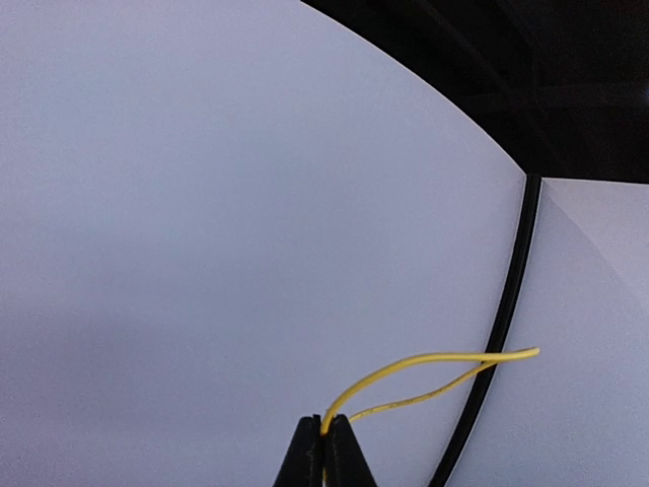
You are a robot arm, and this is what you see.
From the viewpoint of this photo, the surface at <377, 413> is 546 mm away.
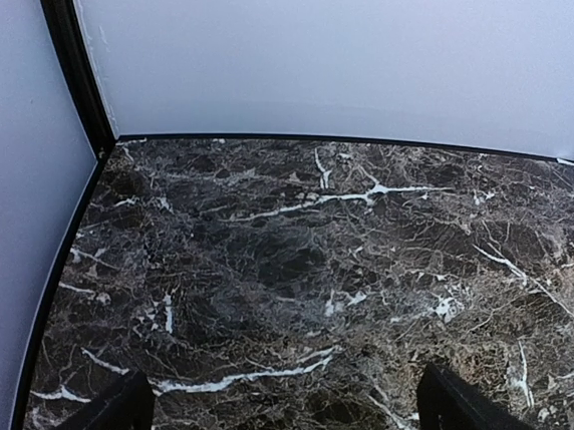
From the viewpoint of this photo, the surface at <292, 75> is 418 mm away.
